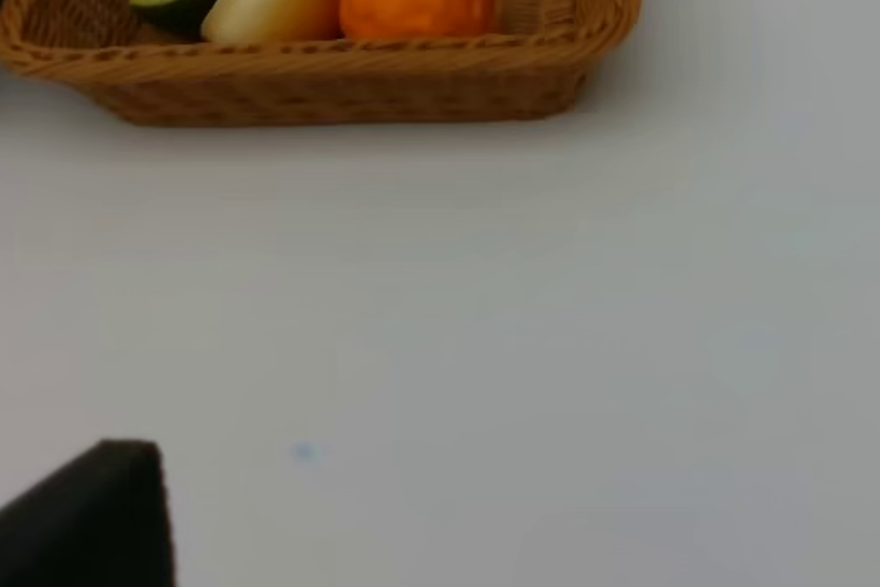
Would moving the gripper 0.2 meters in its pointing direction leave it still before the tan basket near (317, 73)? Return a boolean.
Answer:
True
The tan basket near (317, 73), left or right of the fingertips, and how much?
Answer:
Left: 110 millimeters
